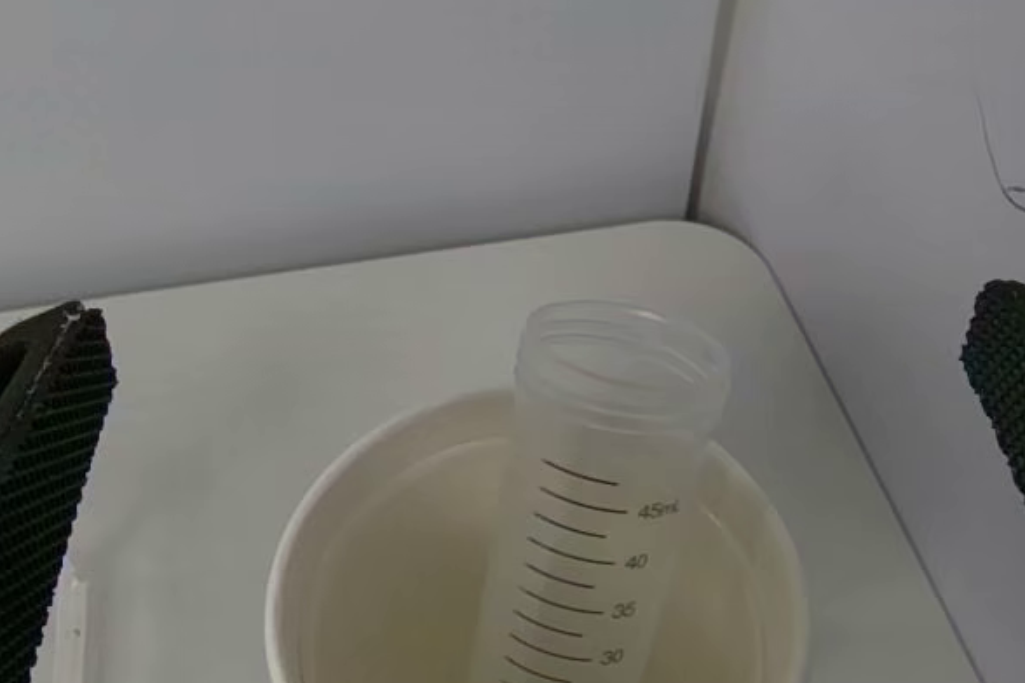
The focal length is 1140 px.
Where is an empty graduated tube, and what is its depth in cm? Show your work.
Position in the image: (591, 570)
Endpoints: (490, 563), (668, 593)
Apparent size = √((668 − 490)² + (593 − 563)²) = 181 px
Actual size ≈ 2.8 cm
Depth = focal length × actual size / apparent size = 1140 × 2.8 / 181 = 17.6 cm
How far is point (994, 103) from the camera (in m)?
0.20
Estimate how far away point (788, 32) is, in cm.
28.8
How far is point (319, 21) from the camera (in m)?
0.30
